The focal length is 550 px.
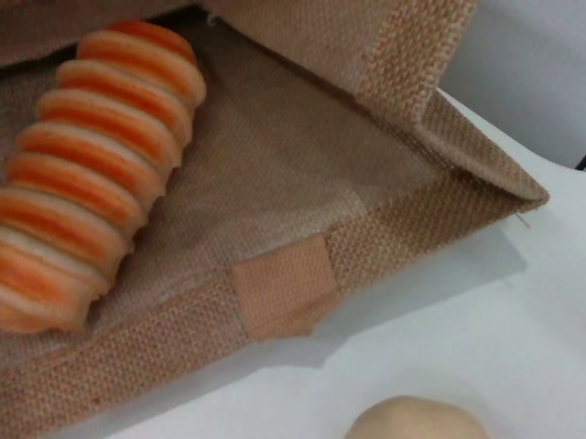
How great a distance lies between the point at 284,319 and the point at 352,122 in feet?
0.321

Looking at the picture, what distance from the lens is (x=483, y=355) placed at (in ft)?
0.742

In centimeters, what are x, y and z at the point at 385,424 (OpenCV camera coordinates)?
(2.8, 6.7, 18.3)

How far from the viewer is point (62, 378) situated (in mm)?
208

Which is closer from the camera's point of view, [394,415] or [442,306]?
[394,415]

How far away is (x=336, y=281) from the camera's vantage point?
8.34 inches

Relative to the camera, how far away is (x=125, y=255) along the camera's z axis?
0.232 m

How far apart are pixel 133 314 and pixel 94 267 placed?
2.4 centimetres

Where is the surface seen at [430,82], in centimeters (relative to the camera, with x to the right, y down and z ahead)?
(4.1, -4.3, 17.2)

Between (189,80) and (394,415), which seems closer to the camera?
(394,415)

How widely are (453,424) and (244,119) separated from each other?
0.163 m

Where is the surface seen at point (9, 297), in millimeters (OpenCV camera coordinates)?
(-102, 27, 198)

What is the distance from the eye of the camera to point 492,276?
9.65 inches

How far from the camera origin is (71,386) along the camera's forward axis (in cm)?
20.6

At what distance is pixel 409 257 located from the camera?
0.695 ft

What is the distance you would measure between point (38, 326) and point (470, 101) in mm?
252

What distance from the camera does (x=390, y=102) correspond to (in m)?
0.183

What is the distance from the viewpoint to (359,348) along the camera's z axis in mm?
224

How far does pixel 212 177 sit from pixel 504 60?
0.167 m

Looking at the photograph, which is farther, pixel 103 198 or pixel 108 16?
pixel 108 16
